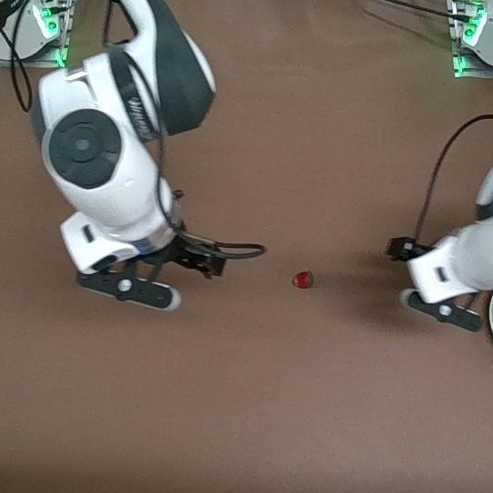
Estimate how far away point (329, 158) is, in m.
1.189
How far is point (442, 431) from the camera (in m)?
1.014
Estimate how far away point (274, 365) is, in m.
1.053
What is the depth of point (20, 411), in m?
1.027
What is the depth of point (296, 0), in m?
1.278
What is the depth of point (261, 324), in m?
1.080
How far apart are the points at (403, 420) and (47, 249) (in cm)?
72.3
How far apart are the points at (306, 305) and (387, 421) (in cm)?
24.7
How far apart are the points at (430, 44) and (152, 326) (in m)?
0.836
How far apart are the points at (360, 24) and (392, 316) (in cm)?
65.1
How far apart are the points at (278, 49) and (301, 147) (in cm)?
23.4
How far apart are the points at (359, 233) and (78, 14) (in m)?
0.780
